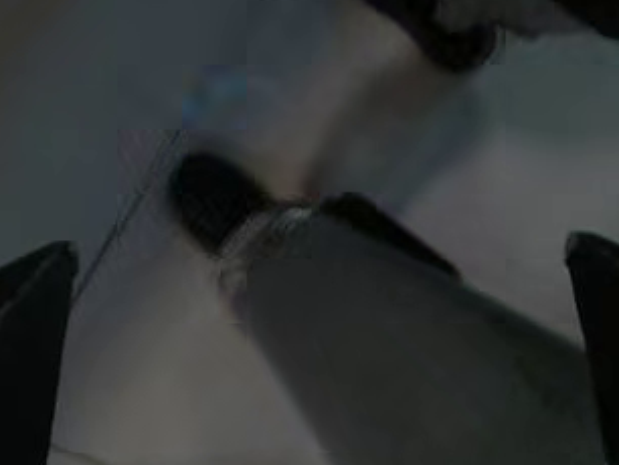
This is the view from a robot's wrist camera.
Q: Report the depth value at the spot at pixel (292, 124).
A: 69.0 cm.
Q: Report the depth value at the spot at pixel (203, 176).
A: 68.6 cm.
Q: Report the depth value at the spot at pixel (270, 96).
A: 68.3 cm.
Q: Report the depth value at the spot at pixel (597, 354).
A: 10.7 cm.
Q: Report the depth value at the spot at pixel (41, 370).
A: 9.8 cm.
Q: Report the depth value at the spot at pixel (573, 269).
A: 11.4 cm.
